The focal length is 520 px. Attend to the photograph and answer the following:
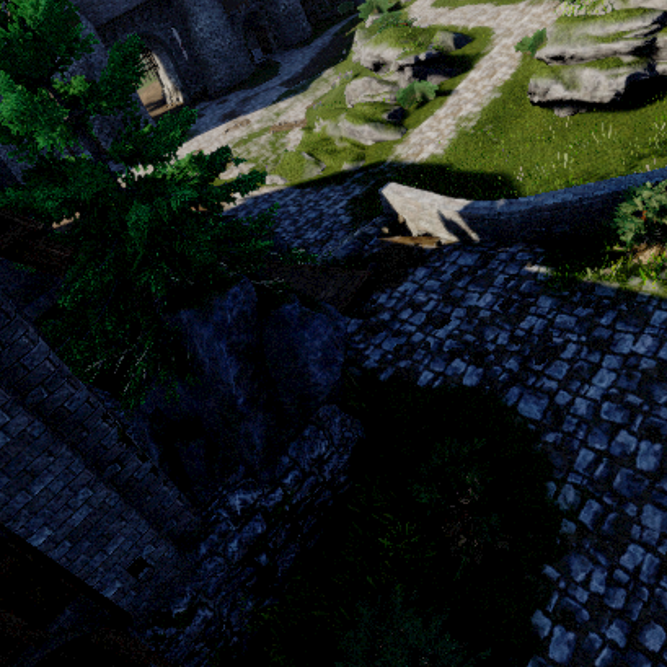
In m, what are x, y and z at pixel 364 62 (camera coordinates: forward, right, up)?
(29.25, 1.62, 15.23)

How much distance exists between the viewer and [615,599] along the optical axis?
760cm

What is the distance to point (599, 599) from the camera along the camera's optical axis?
7657mm

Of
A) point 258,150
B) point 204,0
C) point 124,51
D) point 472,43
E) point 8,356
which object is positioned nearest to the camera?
point 8,356

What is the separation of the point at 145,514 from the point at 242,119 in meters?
35.0

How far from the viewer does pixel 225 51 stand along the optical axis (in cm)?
4472

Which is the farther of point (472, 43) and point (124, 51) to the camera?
point (472, 43)

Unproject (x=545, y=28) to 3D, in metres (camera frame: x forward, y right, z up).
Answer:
(21.26, 8.28, 12.10)

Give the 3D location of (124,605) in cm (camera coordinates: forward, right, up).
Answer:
(697, -287, -371)

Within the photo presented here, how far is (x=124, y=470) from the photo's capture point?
21.5 feet

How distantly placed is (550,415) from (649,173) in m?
5.71

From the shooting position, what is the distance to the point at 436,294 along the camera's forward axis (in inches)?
441

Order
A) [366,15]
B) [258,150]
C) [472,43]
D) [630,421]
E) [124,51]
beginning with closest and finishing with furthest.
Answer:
[124,51] → [630,421] → [472,43] → [258,150] → [366,15]

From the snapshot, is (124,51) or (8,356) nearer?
(8,356)

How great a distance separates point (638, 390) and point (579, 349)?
108 centimetres

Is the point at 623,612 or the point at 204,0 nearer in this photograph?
the point at 623,612

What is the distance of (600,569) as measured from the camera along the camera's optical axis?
7.78 m

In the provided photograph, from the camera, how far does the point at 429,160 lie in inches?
769

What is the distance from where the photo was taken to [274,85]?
136 ft

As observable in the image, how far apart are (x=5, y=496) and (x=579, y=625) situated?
7569mm

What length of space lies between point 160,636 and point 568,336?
320 inches

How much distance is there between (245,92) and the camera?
43.0 meters

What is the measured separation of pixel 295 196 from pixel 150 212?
46.2 feet
